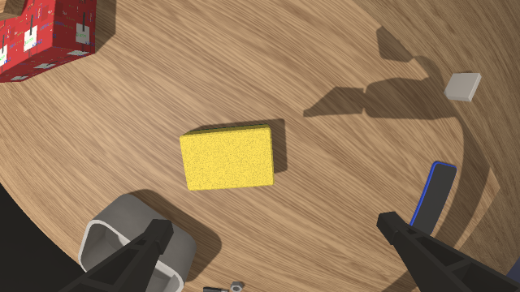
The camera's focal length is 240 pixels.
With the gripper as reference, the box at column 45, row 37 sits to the left.
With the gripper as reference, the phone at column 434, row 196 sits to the right.
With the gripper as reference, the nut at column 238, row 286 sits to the left.
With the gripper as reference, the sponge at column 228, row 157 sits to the left.
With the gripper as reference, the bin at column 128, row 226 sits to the left.
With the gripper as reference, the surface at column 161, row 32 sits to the left.
